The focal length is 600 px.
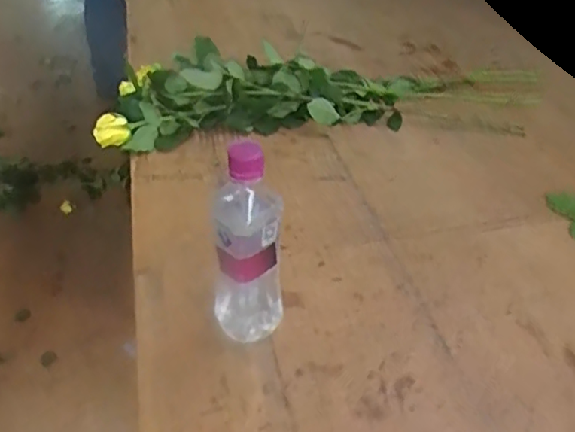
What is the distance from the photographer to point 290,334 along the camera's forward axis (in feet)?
1.933

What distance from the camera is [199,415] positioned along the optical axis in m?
0.514

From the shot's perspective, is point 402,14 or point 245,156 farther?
point 402,14

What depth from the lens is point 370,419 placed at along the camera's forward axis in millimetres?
522

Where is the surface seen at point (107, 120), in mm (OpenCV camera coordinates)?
(-253, -135, 847)

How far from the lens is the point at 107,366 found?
178.9cm

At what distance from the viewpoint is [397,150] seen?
861 mm

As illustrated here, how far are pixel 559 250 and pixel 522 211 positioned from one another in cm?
7.6

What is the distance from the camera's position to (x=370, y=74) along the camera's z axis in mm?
1039

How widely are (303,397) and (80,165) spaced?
5.951 feet

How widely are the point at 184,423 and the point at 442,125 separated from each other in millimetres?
592

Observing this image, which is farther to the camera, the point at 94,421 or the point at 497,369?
the point at 94,421

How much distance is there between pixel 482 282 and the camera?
2.141ft

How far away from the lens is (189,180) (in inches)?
32.02

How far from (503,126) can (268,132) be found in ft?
1.147

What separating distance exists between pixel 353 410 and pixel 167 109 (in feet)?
1.744

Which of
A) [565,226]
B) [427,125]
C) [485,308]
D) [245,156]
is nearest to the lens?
[245,156]

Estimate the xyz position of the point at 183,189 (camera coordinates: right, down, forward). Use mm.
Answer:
(-136, -35, 789)

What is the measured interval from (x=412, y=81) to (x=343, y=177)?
28.4cm

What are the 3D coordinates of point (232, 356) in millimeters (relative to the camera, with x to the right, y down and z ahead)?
(-51, 132, 568)

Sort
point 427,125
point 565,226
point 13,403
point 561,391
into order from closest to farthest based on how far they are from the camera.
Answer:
point 561,391 < point 565,226 < point 427,125 < point 13,403

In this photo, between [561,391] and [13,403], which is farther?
[13,403]

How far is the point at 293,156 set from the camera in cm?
84.8
